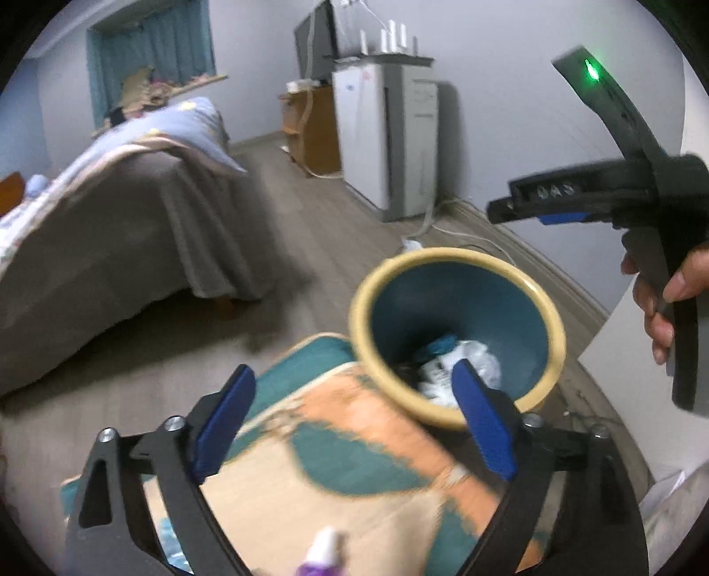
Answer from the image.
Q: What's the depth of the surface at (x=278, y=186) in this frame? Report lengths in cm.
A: 134.6 centimetres
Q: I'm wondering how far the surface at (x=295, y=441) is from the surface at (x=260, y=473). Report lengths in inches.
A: 1.9 inches
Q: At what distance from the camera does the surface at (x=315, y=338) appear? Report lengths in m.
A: 0.323 metres
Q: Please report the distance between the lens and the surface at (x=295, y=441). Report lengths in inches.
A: 9.0 inches
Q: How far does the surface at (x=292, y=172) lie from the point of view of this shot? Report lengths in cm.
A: 150.7 centimetres
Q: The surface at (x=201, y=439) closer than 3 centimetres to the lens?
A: no
